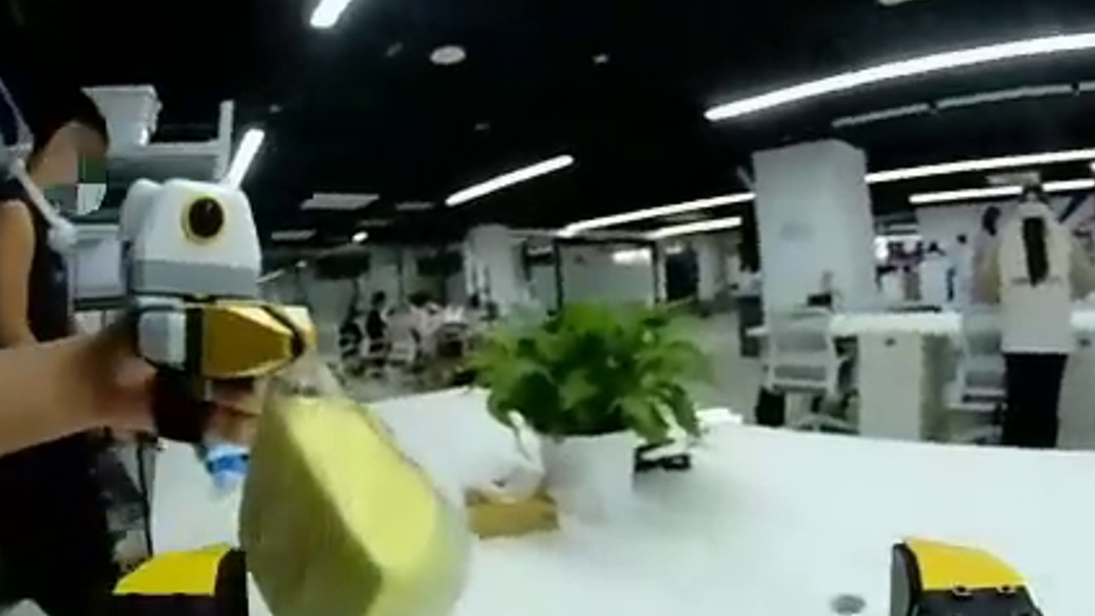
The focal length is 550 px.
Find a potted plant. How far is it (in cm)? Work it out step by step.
Location: (599, 376)
Endpoints: (536, 434), (680, 328)
Apparent size = √((680 − 536)² + (434 − 328)²) = 179 px
Real size ≈ 26.6 cm
Distance = focal length × real size ÷ apparent size = 550 × 26.6 ÷ 179 = 81.7 cm
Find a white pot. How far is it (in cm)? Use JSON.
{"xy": [588, 467], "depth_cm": 76.7}
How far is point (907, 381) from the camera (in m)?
2.55
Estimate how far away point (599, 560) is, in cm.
63.7
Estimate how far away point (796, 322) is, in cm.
323.0
